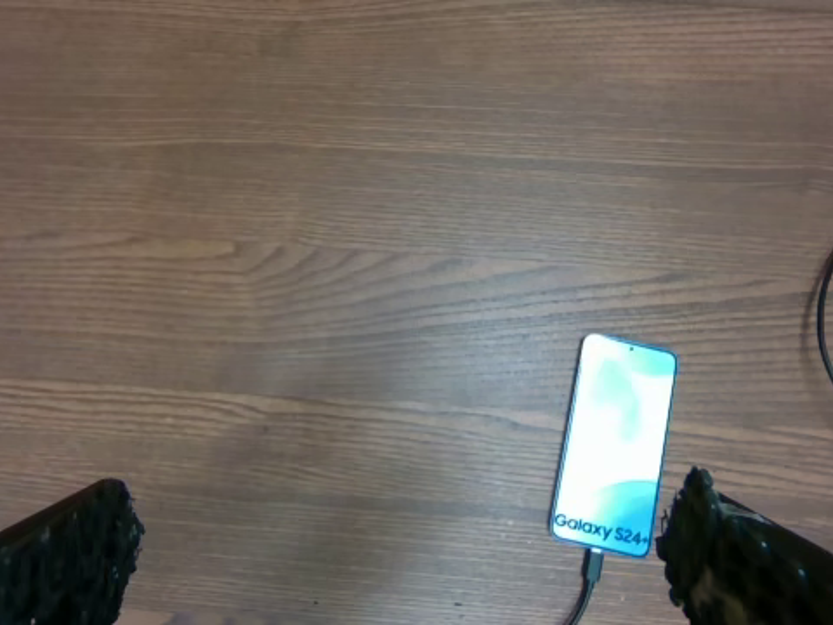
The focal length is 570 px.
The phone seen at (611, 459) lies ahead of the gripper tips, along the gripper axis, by 26.6 cm.
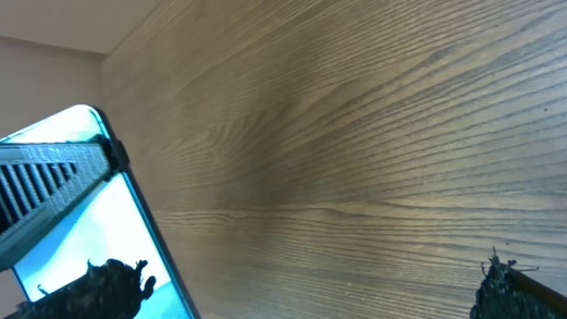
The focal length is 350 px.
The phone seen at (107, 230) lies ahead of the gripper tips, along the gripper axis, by 7.5 cm.
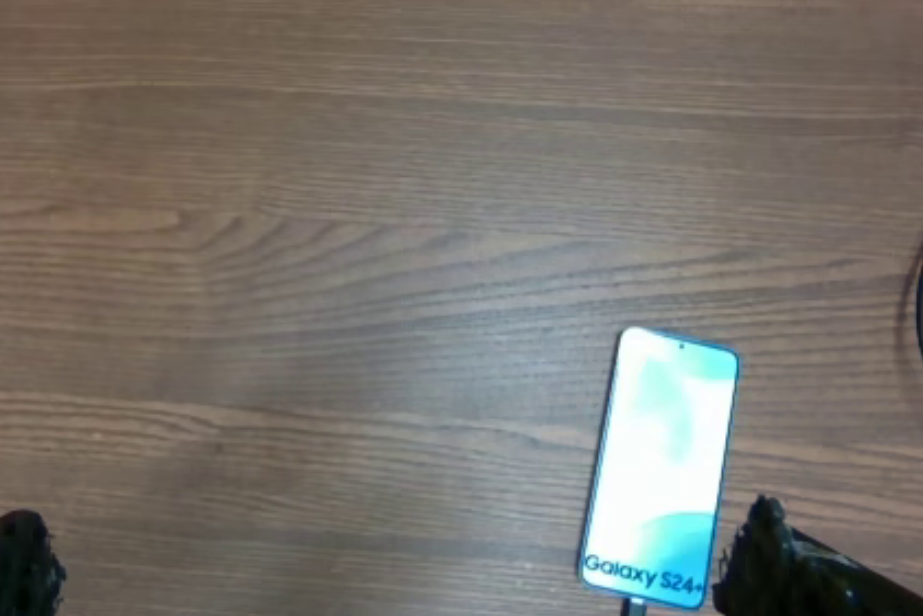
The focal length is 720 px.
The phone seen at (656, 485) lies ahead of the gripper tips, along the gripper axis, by 26.6 cm.
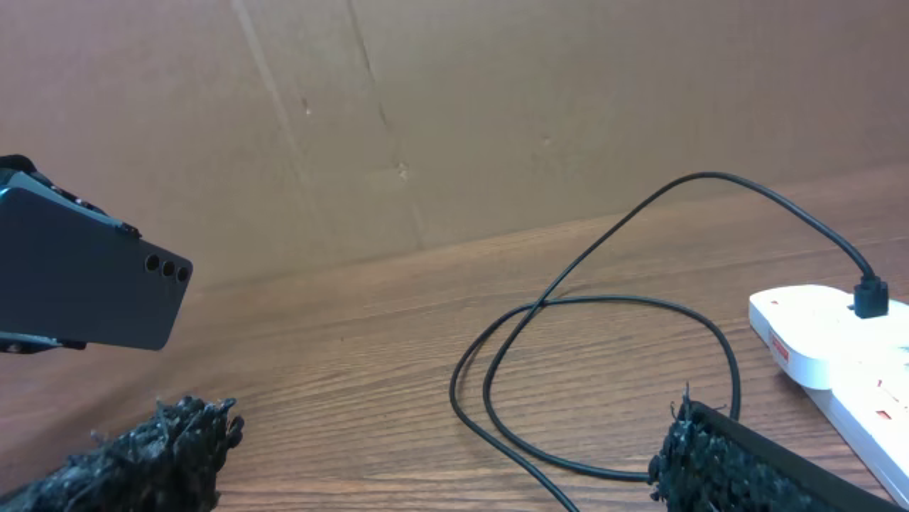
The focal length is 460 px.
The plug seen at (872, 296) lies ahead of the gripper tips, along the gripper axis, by 15.3 cm.
